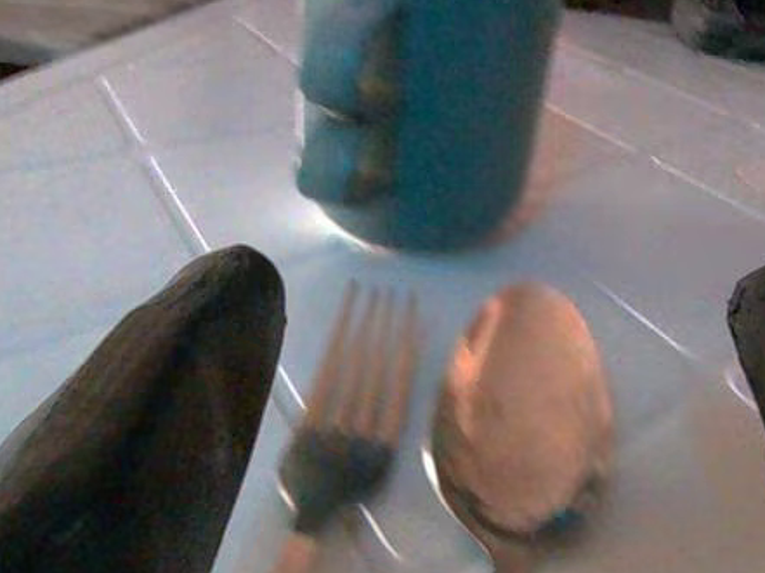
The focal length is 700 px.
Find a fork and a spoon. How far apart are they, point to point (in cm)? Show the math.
Fork: at (340, 452), depth ≈ 14.3 cm
Spoon: at (521, 434), depth ≈ 13.5 cm
Difference in the image plane ≈ 3.7 cm
Depth difference = 14.3 - 13.5 = 0.8 cm
Total distance = sqrt(difference in the image plane^2 + depth difference^2) = sqrt(3.7^2 + 0.8^2) = 3.8 cm
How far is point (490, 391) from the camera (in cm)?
14.0
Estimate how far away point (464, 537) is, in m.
0.130
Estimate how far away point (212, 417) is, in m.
0.073
